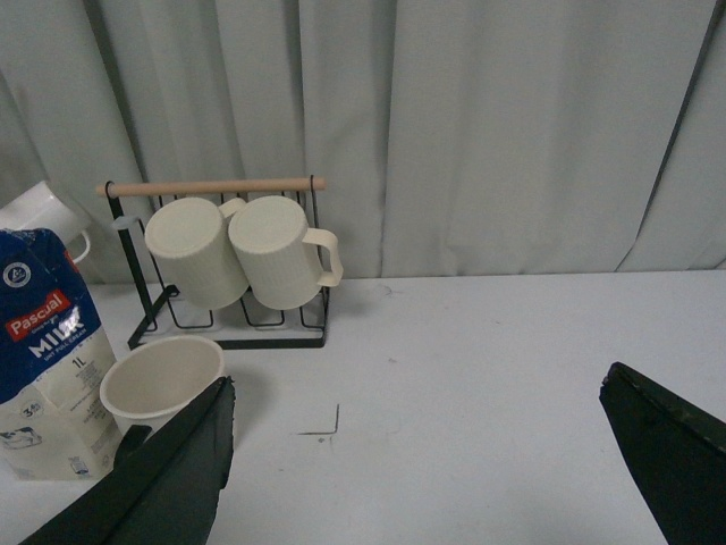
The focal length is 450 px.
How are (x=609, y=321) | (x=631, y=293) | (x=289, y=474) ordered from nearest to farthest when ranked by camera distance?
(x=289, y=474)
(x=609, y=321)
(x=631, y=293)

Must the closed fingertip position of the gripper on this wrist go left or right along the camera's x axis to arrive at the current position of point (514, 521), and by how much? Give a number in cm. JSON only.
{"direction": "right", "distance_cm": 10.5}

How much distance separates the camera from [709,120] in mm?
488

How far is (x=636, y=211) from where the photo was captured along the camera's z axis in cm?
56.1

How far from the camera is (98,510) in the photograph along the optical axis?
0.066 meters

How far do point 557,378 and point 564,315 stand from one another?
0.121 metres

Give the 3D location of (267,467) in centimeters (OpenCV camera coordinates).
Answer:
(-8.1, 16.0, 38.0)

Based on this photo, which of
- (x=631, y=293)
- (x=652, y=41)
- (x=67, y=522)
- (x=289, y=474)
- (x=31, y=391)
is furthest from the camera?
(x=631, y=293)

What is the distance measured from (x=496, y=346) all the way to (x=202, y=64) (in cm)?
43.8

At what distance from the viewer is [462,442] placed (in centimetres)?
39.8

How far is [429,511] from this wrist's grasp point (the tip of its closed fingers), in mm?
291

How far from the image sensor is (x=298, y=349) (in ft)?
1.683

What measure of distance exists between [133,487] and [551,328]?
1.749ft

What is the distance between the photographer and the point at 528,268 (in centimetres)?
63.2

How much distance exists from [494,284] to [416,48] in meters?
0.321

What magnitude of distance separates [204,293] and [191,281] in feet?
0.075

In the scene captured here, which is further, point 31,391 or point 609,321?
point 609,321

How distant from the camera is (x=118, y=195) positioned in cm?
48.1

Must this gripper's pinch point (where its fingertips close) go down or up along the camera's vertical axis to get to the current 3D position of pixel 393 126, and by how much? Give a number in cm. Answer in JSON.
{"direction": "up", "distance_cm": 18.9}

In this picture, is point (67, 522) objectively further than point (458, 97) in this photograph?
No

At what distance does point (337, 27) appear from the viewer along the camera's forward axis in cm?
44.5

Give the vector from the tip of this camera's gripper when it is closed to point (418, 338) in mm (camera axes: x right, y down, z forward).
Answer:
(55, 48, 423)

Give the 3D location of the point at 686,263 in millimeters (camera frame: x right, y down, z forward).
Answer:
(453, -20, 627)

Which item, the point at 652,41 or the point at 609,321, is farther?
the point at 609,321

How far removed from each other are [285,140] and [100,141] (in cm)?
21.1

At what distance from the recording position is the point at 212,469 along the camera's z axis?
90 millimetres

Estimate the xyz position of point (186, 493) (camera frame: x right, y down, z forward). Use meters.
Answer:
(-0.032, 0.039, 0.081)
